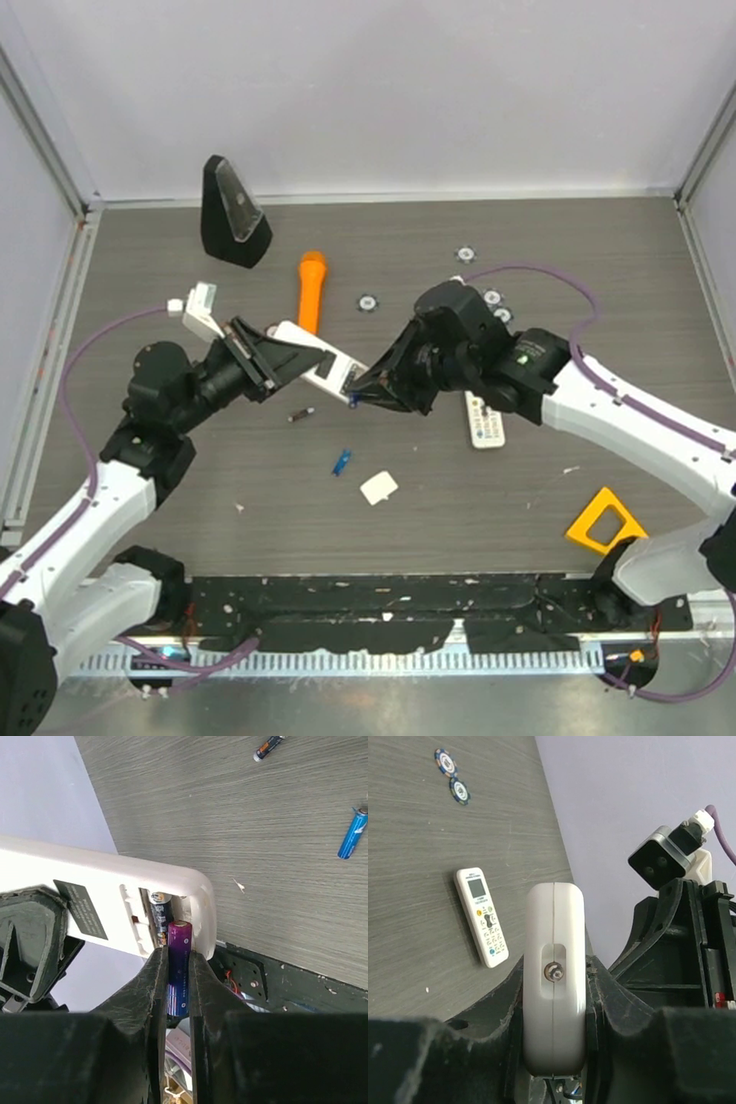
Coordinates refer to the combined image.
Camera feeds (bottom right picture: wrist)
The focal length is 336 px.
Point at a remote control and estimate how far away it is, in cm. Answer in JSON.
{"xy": [483, 918], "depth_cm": 43.6}
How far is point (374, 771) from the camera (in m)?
0.356
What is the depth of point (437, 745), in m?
0.460
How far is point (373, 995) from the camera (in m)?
0.302
